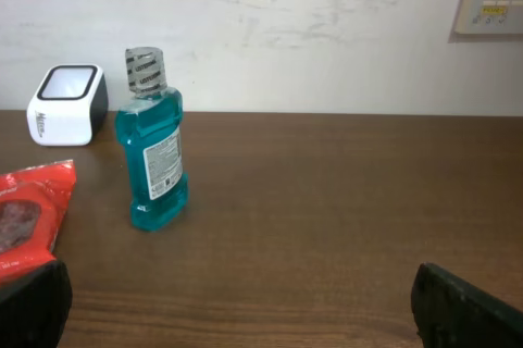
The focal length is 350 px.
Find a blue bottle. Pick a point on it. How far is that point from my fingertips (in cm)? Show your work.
Where the fingertips would meet: pixel (238, 280), depth ≈ 9.5 cm
Blue bottle: pixel (149, 117), depth ≈ 30.1 cm
Ahead = object depth − fingertip depth = 30.1 − 9.5 = 20.6 cm
Right of the fingertips ≈ -7.6 cm
Down from the fingertips ≈ -6.3 cm
Total distance = √(ahead² + right² + down²) = √(20.6² + (-7.6)² + (-6.3)²) = 22.8 cm
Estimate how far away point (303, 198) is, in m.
0.410
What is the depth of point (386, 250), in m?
0.337
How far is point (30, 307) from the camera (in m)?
0.078
